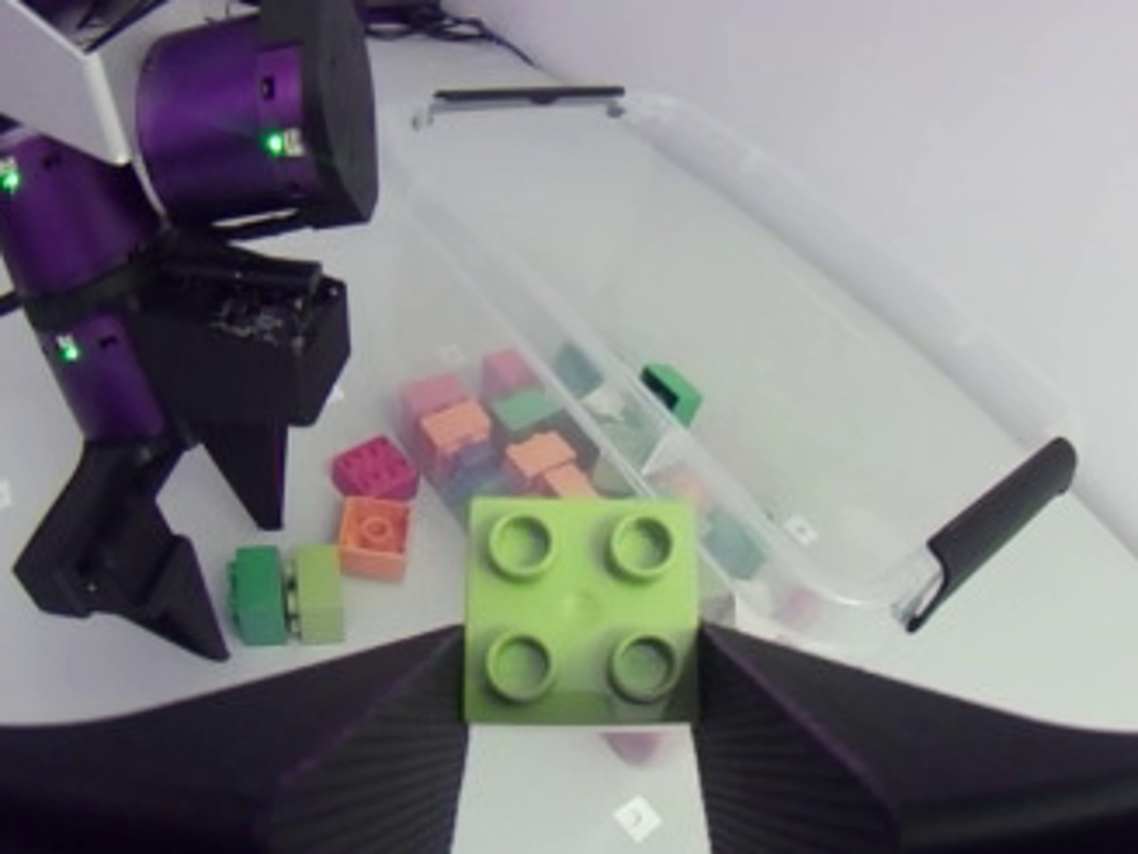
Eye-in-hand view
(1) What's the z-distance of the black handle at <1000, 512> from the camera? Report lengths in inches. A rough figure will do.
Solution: 8 in, roughly.
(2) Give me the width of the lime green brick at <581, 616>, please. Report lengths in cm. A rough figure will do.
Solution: My estimate is 3 cm.
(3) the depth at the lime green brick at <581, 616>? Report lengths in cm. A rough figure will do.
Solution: 10 cm from the camera.
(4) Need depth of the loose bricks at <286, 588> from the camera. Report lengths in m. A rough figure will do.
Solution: I'd estimate 0.32 m.
